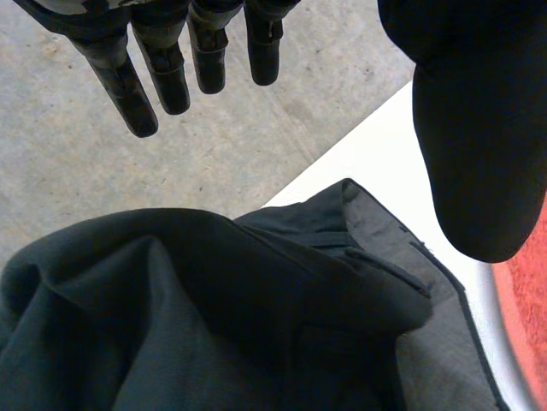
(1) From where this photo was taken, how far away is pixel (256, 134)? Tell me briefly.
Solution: The range from the camera to pixel (256, 134) is 63.3 cm.
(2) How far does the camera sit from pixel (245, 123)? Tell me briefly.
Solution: The image puts pixel (245, 123) at a depth of 62.4 cm.
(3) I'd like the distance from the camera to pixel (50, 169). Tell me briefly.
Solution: The distance between the lens and pixel (50, 169) is 52.6 cm.
